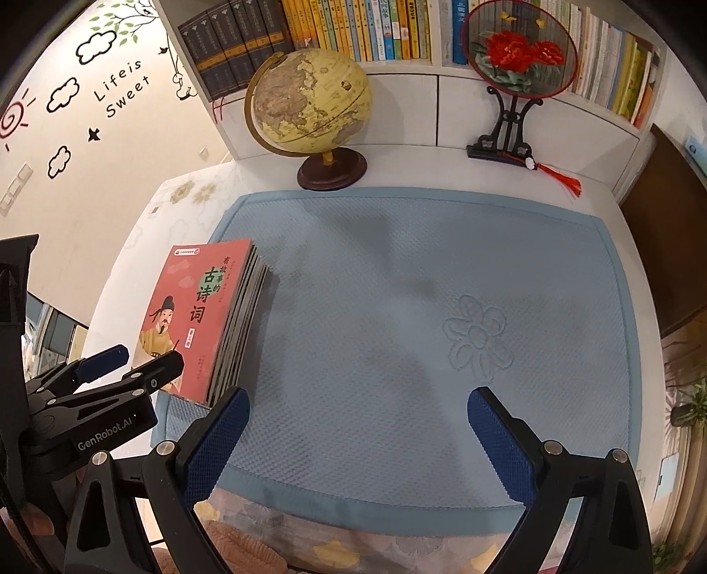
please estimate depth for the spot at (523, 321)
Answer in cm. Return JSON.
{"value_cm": 30.9}

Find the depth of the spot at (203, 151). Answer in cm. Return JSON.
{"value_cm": 152.1}

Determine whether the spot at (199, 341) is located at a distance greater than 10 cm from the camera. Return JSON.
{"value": true}

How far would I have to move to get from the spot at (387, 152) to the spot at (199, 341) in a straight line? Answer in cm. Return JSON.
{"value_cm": 49.1}

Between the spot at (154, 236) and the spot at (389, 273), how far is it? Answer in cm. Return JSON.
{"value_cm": 57.7}

